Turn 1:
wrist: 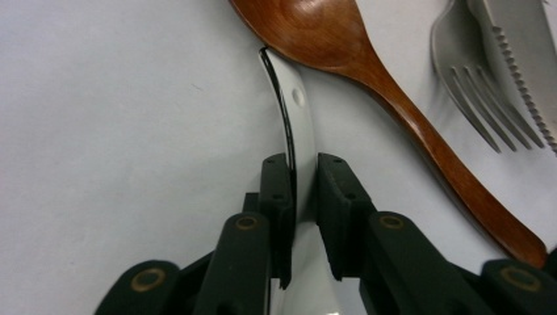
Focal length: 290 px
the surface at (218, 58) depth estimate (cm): 11
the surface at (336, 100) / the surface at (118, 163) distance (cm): 8
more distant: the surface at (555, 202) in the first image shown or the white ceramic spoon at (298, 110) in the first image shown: surface at (555, 202) in the first image shown
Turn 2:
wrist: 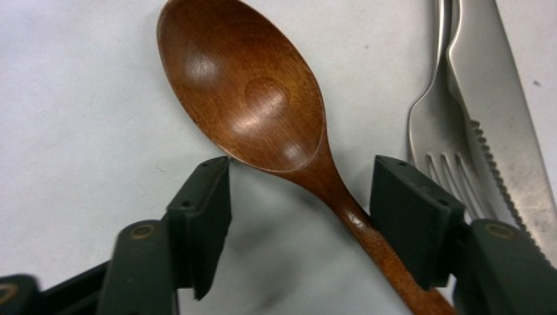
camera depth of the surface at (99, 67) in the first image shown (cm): 10
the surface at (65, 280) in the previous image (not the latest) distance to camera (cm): 10
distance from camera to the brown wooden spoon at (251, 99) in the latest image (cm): 10
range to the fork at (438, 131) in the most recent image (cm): 11
